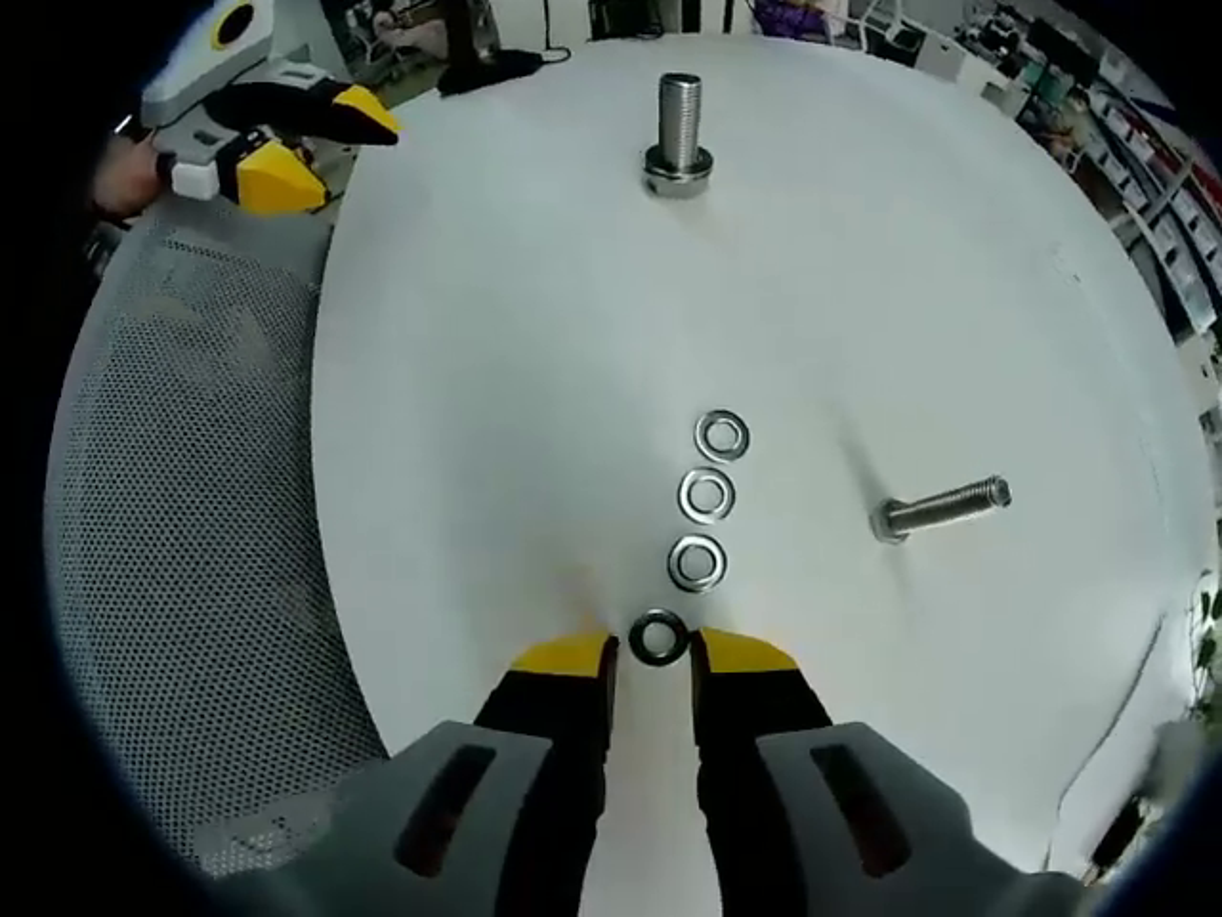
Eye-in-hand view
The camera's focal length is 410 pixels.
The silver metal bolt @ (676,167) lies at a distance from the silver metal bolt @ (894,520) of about 7in.
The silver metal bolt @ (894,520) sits 5in from the camera.
